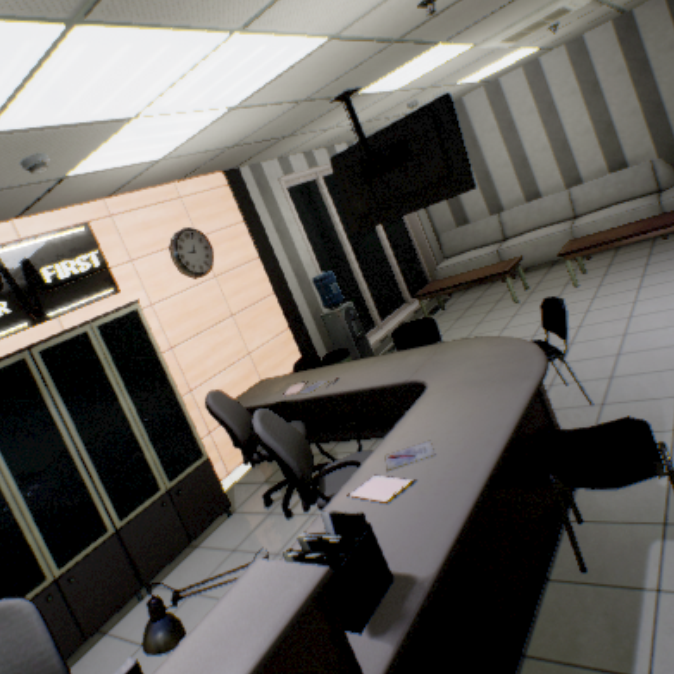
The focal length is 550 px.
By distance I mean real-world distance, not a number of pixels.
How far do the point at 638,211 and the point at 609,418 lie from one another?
17.8 feet

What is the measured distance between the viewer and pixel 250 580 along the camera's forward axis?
1.85 m

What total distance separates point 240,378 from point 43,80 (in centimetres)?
437

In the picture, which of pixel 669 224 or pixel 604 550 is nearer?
pixel 604 550

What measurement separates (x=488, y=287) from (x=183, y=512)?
7.15m

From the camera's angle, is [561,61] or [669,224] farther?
[561,61]

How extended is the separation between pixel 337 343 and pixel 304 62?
434 cm

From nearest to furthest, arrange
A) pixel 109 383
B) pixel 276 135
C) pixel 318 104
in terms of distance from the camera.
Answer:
1. pixel 109 383
2. pixel 318 104
3. pixel 276 135

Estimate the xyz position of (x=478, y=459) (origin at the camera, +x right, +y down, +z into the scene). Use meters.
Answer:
(0.70, 0.62, 2.96)

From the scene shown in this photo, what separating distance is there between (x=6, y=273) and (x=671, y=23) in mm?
9385

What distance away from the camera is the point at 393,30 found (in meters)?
4.02

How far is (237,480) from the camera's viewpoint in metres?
6.03

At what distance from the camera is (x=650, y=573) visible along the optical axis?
2.96 m

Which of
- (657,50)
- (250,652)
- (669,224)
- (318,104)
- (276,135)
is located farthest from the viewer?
(657,50)

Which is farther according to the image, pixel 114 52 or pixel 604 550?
pixel 604 550

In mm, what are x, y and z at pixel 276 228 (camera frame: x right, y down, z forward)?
(-859, -1493, 7409)

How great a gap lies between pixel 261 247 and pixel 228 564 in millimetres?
3956

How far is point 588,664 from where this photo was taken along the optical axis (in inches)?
103

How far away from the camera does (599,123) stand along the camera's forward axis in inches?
361

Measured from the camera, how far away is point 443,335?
834cm

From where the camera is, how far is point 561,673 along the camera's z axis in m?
2.61

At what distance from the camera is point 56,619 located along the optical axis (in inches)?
150

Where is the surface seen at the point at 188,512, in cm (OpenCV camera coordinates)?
(-133, 154, 484)
